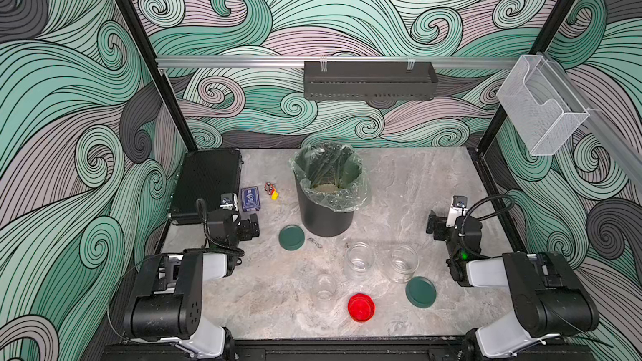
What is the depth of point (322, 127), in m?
1.19
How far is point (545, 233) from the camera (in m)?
0.94
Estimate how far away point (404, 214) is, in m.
1.04
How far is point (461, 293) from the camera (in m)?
0.87
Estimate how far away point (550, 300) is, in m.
0.46
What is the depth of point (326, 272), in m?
0.91
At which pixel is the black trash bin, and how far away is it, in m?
(319, 219), 0.960 m
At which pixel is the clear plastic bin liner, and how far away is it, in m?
(332, 176), 1.009 m
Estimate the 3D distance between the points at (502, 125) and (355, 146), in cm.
56.0
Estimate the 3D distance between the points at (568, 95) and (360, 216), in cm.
67.6
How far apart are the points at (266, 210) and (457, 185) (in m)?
0.71
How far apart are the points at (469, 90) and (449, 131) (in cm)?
19.2
